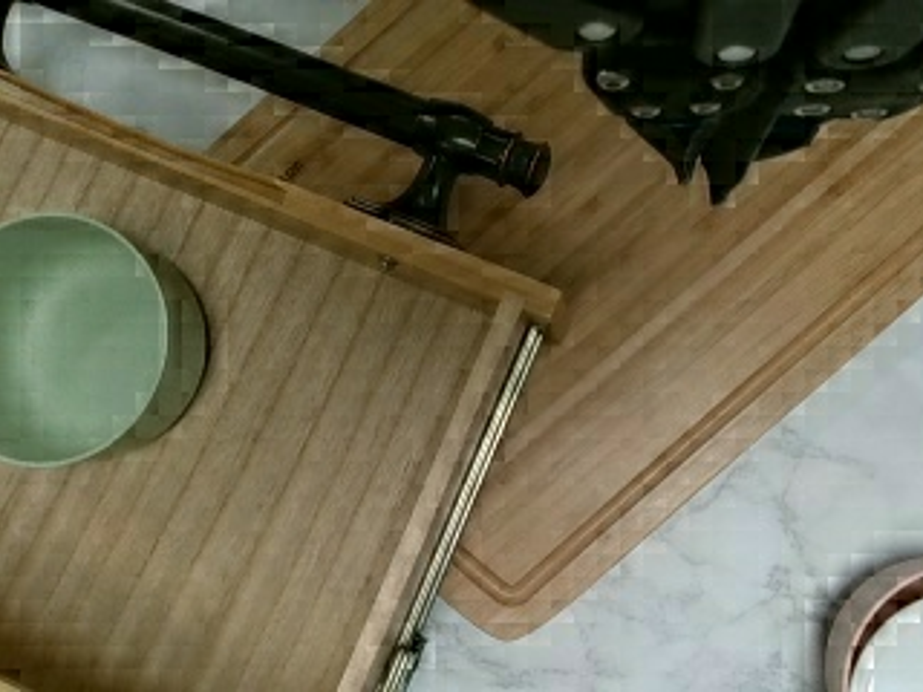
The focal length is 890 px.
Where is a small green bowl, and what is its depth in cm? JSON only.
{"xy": [47, 338], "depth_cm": 43.0}
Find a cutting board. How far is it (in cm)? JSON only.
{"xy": [797, 333], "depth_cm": 43.2}
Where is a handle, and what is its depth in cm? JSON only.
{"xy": [468, 142], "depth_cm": 37.6}
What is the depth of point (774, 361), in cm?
43.1
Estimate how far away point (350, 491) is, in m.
0.421
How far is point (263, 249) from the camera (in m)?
0.435
